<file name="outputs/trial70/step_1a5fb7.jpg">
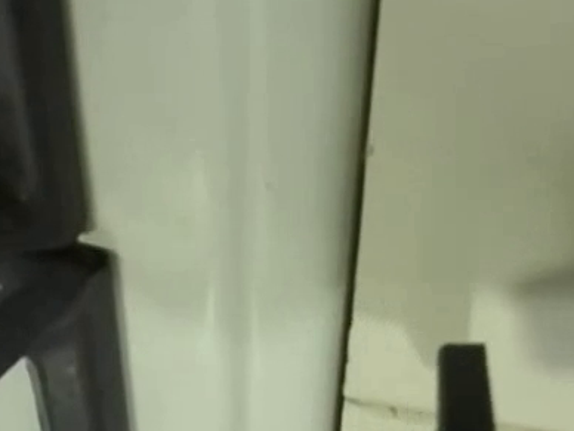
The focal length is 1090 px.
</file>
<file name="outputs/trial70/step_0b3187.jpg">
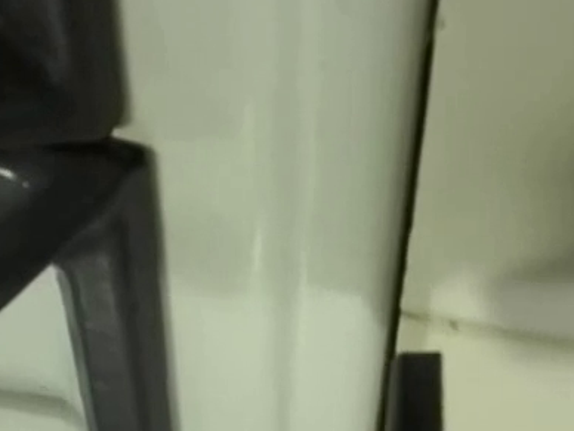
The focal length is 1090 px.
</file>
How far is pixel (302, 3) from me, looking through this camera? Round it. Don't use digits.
Fifteen centimetres
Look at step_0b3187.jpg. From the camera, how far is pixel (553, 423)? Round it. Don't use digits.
Nineteen centimetres
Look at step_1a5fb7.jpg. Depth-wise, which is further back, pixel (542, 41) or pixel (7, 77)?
Pixel (7, 77)
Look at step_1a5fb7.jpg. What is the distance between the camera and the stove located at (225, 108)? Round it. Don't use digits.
Seventeen centimetres
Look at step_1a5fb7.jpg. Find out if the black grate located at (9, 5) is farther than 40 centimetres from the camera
No
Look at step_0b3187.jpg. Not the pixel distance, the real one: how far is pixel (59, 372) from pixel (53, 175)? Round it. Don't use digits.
Eleven centimetres
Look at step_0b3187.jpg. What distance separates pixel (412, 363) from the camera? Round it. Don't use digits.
Fifteen centimetres
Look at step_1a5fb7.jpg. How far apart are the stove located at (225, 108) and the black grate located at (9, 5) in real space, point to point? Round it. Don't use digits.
Three centimetres
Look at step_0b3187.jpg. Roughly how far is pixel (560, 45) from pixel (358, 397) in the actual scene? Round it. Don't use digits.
Nine centimetres
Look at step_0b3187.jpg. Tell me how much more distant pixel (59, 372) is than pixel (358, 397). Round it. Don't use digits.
Seven centimetres
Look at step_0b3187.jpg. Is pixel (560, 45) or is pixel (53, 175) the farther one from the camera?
Pixel (53, 175)
